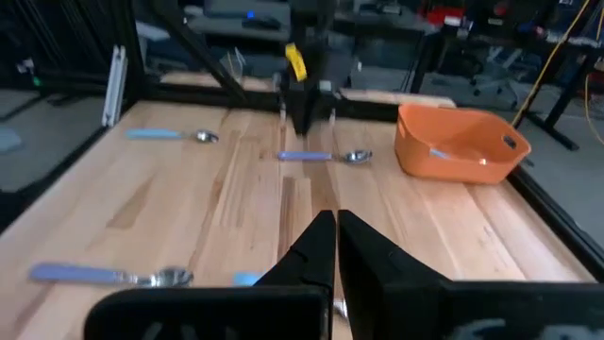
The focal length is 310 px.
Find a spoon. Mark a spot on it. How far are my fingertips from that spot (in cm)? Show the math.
Where the fingertips would meet: at (337, 222), depth ~ 10.9 cm
Spoon: at (173, 277), depth ~ 31.4 cm
Ahead = object depth - fingertip depth = 31.4 - 10.9 = 20.5 cm
Right of the fingertips ~ -14.9 cm
Down from the fingertips ~ 9.2 cm
Straight-line distance = sqrt(ahead**2 + right**2 + down**2) = sqrt(20.5**2 + (-14.9)**2 + 9.2**2) = 27.0 cm
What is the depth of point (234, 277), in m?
0.33
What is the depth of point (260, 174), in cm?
48.7
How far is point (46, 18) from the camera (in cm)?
211.4
